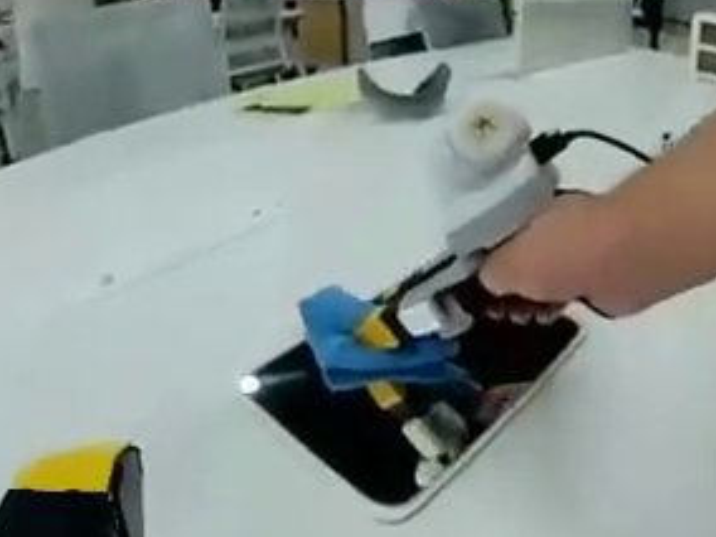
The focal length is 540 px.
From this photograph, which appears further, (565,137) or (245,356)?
(245,356)

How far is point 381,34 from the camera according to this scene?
1656 millimetres

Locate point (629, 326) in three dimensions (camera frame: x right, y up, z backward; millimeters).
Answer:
(228, -53, -412)

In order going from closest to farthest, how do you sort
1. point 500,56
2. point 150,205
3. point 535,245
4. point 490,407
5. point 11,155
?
point 535,245, point 490,407, point 150,205, point 500,56, point 11,155

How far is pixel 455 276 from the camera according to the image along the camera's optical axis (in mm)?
314

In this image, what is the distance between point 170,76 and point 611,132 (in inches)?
37.14

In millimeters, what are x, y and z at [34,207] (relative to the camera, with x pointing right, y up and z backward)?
(-498, 79, -704)

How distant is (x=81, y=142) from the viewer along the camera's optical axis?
96.4 cm

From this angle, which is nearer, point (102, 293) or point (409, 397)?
point (409, 397)

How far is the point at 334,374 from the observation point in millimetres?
388

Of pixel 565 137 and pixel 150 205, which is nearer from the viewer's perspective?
pixel 565 137

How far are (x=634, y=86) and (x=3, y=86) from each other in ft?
9.136

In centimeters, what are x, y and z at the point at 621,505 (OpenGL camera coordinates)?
(15.3, -14.8, -27.3)

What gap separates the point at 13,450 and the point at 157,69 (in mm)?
981

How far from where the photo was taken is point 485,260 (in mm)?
302

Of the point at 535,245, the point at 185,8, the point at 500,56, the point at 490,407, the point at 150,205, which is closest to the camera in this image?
the point at 535,245

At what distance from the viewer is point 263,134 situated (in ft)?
2.922

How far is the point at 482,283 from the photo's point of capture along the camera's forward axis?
0.310 m

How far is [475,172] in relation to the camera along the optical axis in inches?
11.01

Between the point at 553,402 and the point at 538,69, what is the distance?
1.116m

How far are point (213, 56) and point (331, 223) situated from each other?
0.803 metres

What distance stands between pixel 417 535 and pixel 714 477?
0.195m

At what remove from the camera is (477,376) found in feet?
1.236
